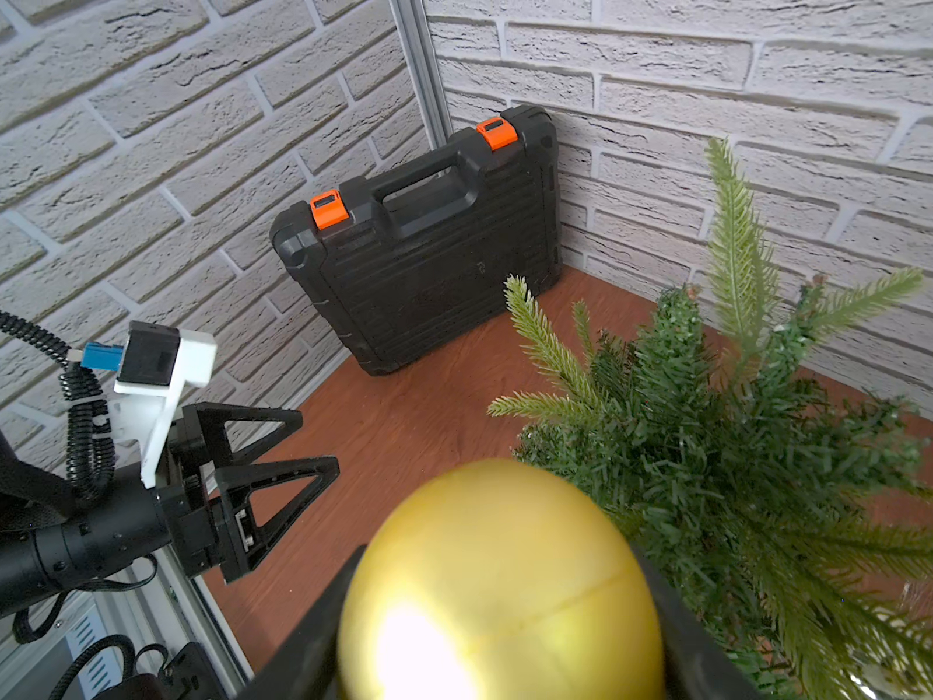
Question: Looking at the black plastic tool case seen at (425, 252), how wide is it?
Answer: 359 millimeters wide.

